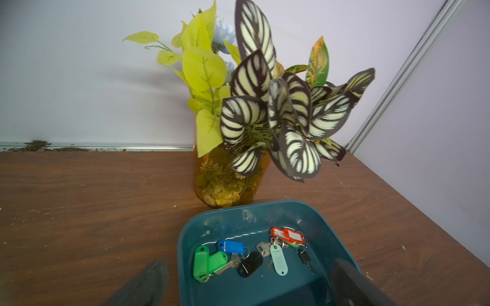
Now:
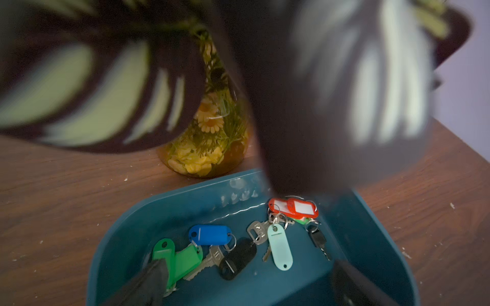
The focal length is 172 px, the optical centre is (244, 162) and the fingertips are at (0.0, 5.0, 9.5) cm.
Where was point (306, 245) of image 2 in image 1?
[297, 262]
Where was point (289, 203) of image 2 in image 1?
[284, 232]
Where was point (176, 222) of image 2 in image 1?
[210, 235]
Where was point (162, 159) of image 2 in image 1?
[199, 195]
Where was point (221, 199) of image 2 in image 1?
[239, 222]
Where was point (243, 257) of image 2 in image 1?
[253, 264]
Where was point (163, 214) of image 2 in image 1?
[207, 225]
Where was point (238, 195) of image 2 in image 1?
[251, 221]
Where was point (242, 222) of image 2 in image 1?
[252, 241]
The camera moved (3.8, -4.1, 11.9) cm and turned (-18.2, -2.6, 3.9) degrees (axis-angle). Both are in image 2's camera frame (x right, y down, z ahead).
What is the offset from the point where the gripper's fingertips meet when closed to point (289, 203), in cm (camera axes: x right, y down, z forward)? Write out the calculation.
Match in image 1: (284, 232)
Lens distortion: small, but non-square pixels can throw off triangulation
Estimated depth: about 22.4 cm
Right of the camera: about 5.7 cm
Down from the camera: about 5.1 cm
From the fingertips = (right, down, depth) - fingertips = (5.7, 5.1, 22.4) - (0.0, 5.0, 9.5) = (5.7, 0.1, 12.9) cm
Is that point where the fingertips would close? no
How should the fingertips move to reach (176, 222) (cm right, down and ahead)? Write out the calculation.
Match in image 1: (210, 235)
Lens distortion: small
Corrected for the turn = (210, 235) rotated by (18.2, 2.6, -3.9) degrees = (223, 178)
Shift in x = 223 - 176 = 47 px
Pixels from centre = 223 - 244 = -21 px
Depth = (focal length * move right - pixels from centre * move ahead) / shift = (172 * 3.8 - (-21) * 11.9) / 47 = (653.6 - (-249.9)) / 47 = 903.5 / 47 = 19.2 cm
Right of the camera: about -7.7 cm
Down from the camera: about 6.3 cm
From the fingertips = (right, down, depth) - fingertips = (-7.7, 6.3, 19.2) - (0.0, 5.0, 9.5) = (-7.7, 1.3, 9.7) cm
Is that point where the fingertips would close? no
